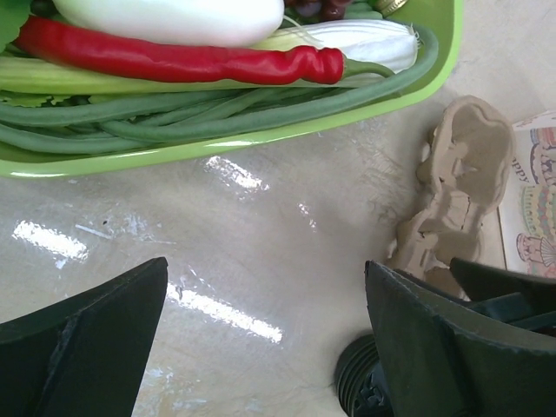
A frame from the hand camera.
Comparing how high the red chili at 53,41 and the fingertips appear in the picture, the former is higher.
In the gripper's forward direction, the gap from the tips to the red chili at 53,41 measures 10 centimetres.
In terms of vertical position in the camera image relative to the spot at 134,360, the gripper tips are further up.
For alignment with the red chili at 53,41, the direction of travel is left.
